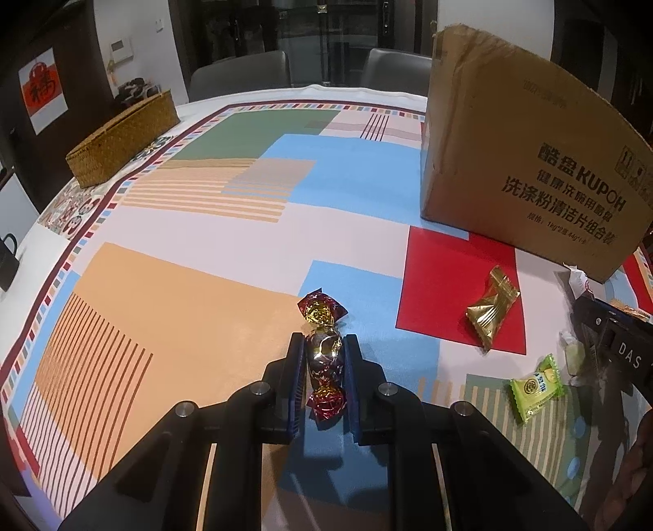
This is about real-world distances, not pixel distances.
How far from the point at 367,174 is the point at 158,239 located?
0.208 m

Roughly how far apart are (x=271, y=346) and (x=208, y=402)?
50mm

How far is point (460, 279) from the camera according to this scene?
15.5 centimetres

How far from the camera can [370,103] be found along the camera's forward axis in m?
0.388

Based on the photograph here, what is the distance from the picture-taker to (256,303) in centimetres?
15.2

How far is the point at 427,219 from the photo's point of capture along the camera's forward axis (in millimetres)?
182

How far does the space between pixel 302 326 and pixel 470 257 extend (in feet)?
0.429

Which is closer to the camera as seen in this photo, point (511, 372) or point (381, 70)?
point (511, 372)

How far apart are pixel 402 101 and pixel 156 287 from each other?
532 mm

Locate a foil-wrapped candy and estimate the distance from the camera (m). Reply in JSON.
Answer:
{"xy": [323, 327], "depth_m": 0.118}

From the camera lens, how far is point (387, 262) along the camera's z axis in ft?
0.543

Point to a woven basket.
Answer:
(123, 139)

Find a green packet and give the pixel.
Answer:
(537, 388)

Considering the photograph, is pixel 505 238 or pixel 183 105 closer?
pixel 505 238

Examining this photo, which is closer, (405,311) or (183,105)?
(405,311)

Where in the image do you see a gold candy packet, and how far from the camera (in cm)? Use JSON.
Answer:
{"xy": [492, 313], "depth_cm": 12.8}

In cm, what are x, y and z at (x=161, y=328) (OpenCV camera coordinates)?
(-11.0, 3.4, 14.4)

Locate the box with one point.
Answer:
(531, 172)

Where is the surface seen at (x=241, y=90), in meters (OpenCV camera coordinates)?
(-0.250, -0.573, 0.582)

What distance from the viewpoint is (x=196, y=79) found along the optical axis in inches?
22.26

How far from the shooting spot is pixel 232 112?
1.348 feet

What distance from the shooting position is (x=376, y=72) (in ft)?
1.952
